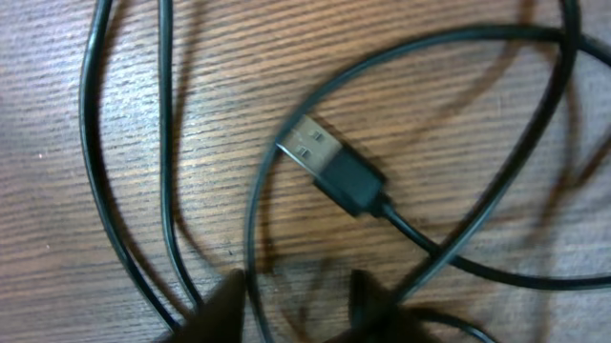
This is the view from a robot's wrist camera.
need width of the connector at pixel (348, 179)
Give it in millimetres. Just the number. 15
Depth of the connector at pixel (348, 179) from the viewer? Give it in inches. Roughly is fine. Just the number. 3
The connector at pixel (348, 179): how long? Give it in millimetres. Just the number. 34
